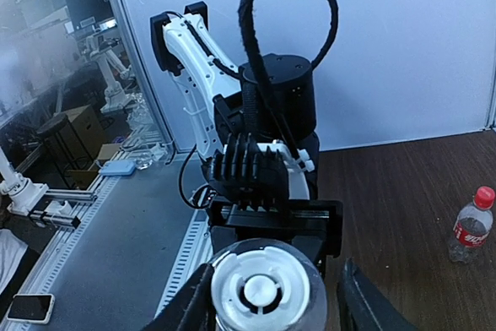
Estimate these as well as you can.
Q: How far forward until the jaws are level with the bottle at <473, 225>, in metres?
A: around 0.194 metres
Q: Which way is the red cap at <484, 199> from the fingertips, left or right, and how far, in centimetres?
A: right 29.9 centimetres
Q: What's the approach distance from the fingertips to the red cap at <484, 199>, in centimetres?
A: around 19.3 centimetres
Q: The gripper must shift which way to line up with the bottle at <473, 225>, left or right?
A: right
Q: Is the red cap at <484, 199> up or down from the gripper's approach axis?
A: down
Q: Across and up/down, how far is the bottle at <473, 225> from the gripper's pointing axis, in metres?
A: right 0.301 metres, then down 0.188 metres
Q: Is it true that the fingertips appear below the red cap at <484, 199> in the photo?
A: yes
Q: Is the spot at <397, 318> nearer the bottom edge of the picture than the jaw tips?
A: yes
